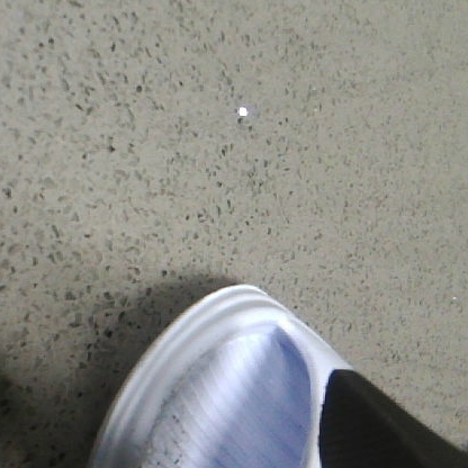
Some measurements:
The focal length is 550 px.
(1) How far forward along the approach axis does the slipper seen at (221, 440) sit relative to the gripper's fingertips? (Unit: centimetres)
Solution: 3.7 cm
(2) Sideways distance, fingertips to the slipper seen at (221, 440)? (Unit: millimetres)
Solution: right 18 mm
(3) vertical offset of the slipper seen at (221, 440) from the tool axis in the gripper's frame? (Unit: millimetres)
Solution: down 40 mm
